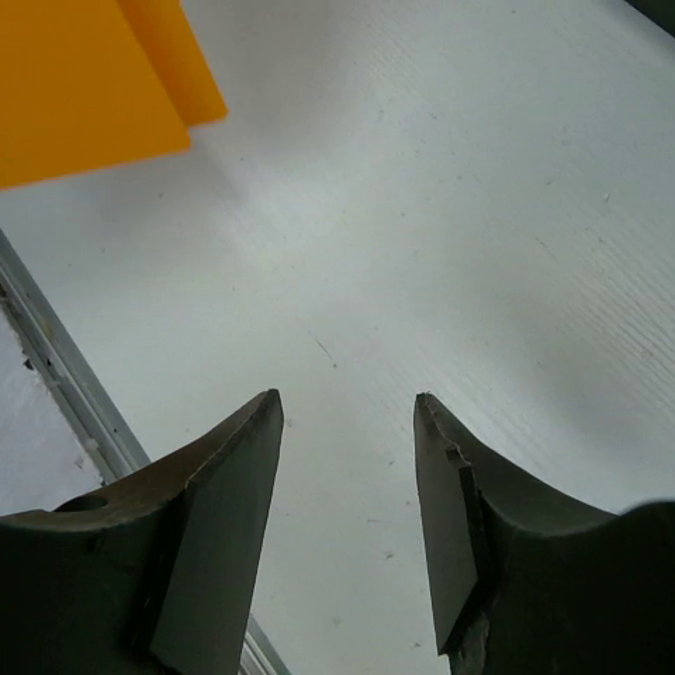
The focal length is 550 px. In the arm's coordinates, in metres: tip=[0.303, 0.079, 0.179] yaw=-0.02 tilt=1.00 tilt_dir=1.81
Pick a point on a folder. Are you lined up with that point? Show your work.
Folder: pixel (47, 85)
Spot straight below the gripper: (472, 393)
Error right in the image: about -0.167 m
Error up in the image: about 0.141 m
Image right, in the arm's axes = (cos(yaw), sin(yaw)) = (cos(-0.02), sin(-0.02)) = (1.000, -0.020)
Image up, in the arm's axes = (-sin(yaw), cos(yaw)) = (0.020, 1.000)
Move = error right * image right + error up * image up = -0.167 * (1.000, -0.020) + 0.141 * (0.020, 1.000) = (-0.164, 0.144) m
New position = tip + move = (0.303, 0.079) + (-0.164, 0.144) = (0.139, 0.223) m
Distance to move = sqrt((-0.164)^2 + 0.144^2) = 0.218 m
Lined up (within 0.02 m)? 0.218 >= 0.02, so no
